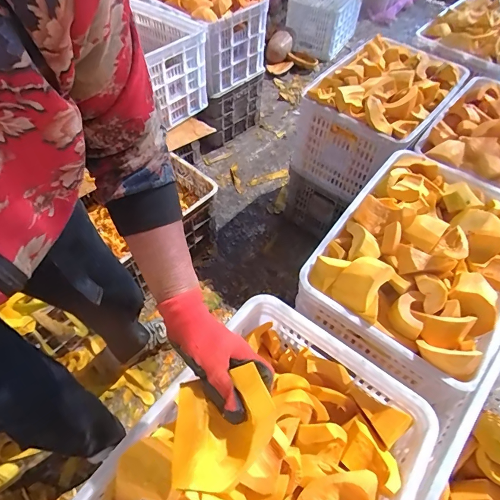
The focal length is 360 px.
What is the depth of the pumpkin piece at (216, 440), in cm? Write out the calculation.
Opposite edges: (231, 370), (230, 490)
Actual size ≈ 12.4 cm
Size in pixels = √((231 - 230)² + (490 - 370)²) = 120 px
Depth = focal length × actual size / size in pixels = 360 × 12.4 / 120 = 37.2 cm
